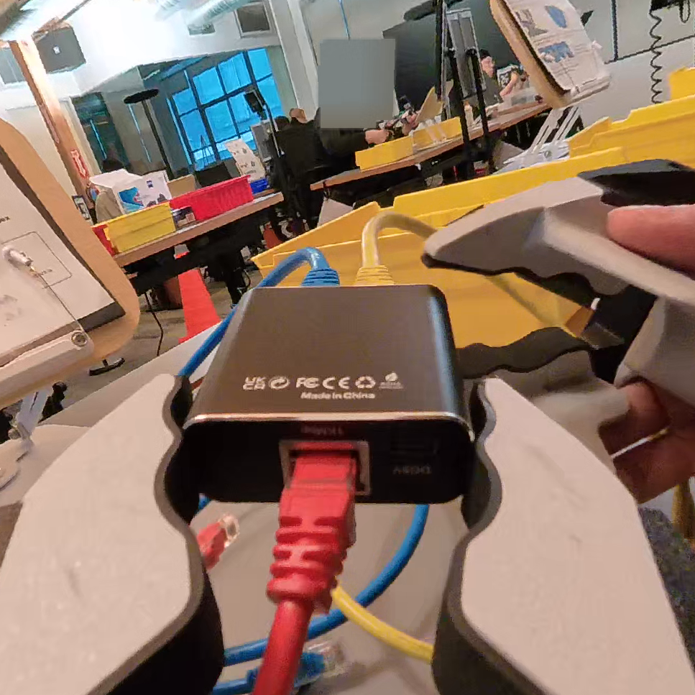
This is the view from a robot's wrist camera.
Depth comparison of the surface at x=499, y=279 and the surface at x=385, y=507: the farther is the surface at x=499, y=279.
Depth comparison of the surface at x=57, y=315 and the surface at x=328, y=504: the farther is the surface at x=57, y=315.
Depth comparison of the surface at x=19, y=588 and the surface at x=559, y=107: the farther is the surface at x=559, y=107.
